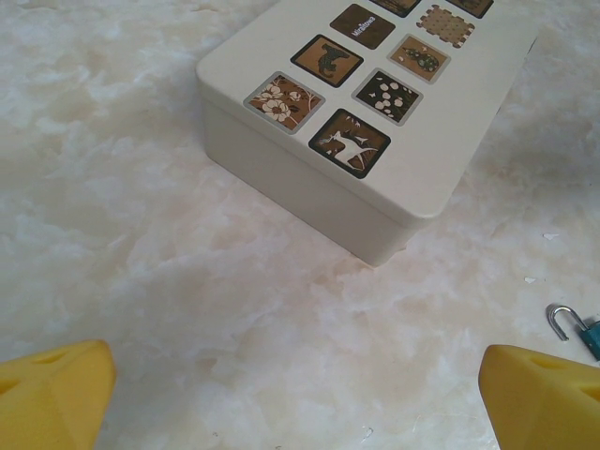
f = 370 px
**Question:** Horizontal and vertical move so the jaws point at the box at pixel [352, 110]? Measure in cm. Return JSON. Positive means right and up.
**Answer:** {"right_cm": 3.5, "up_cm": 3.7}

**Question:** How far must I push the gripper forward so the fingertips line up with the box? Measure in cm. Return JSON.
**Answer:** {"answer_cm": 17.4}

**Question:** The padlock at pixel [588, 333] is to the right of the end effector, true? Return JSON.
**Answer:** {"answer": true}

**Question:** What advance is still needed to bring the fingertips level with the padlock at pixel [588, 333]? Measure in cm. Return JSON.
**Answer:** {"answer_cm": 14.2}

